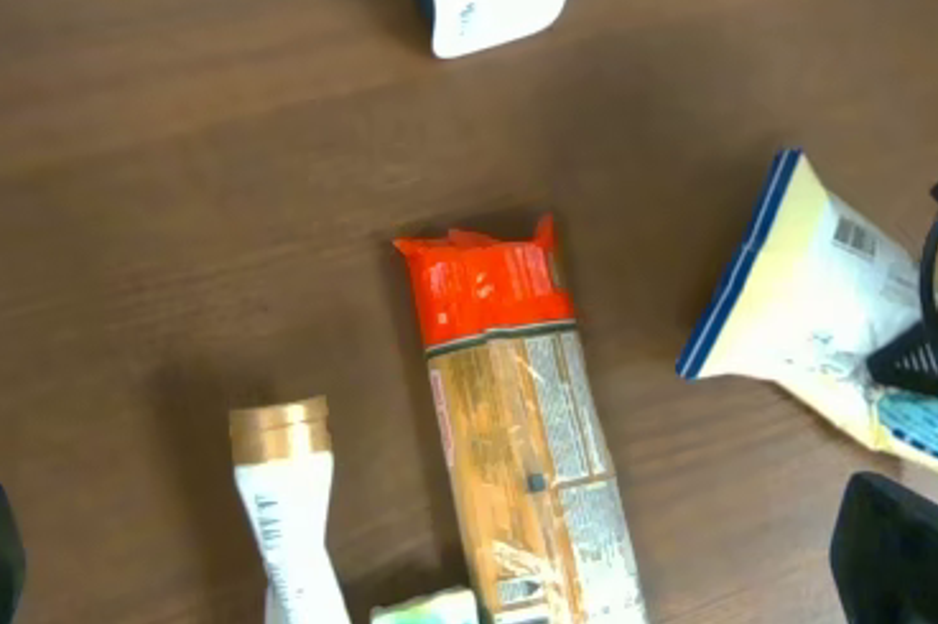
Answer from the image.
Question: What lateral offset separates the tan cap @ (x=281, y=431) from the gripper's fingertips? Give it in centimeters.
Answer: 7 left

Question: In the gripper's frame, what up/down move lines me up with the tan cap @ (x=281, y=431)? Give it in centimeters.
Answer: 18 down

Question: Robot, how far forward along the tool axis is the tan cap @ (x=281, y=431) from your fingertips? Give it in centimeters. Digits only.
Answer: 24

